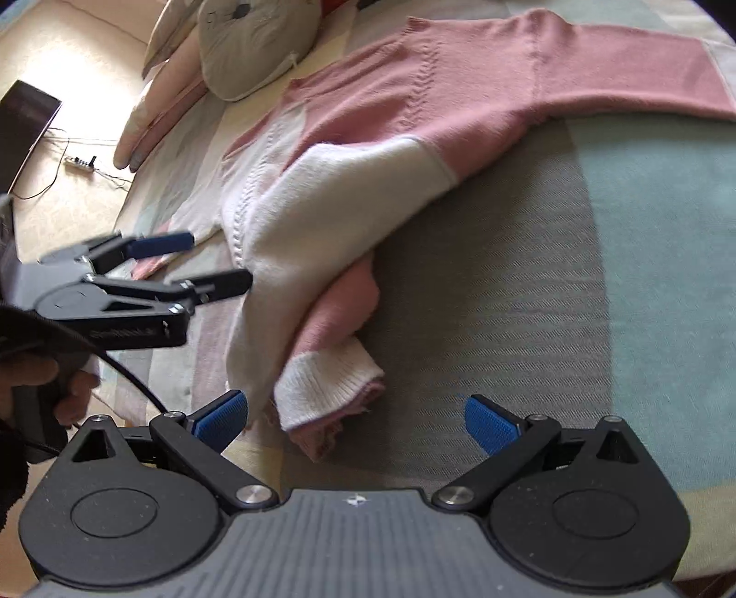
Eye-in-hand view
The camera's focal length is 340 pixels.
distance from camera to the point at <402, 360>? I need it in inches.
9

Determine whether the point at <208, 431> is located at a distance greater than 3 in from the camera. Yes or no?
Yes.

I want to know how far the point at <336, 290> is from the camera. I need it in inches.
9

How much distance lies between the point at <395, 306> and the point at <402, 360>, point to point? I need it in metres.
0.04

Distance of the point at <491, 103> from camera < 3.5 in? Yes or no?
No.

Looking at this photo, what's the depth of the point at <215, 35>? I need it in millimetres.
500

